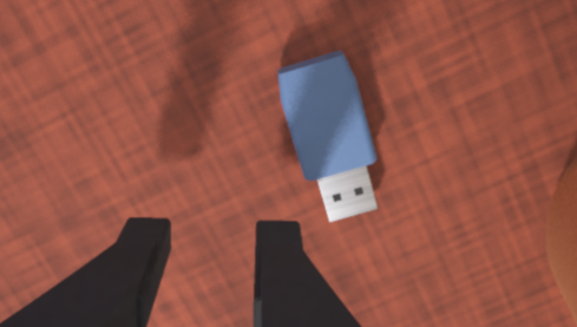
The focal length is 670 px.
**What distance is there between the plug near 330,132 and the spot at 98,105?**
Estimated: 55 millimeters.

**Give the depth of the spot at 141,52 relative to the camera.**
Its depth is about 154 millimeters.

**Please compute the straight-line distance between the spot at 141,52 and the spot at 466,296.**
Roughly 102 millimeters in a straight line.

**Could you estimate how far the plug near 330,132 is from the camera?**
The camera is 152 millimeters from the plug near 330,132.

**Work out how far the spot at 466,296 is from the camera's viewpoint.**
I'd estimate 175 millimeters.

**Taking 200 millimeters as the threshold, is the spot at 328,112 beyond it from the camera? (yes/no)**
No

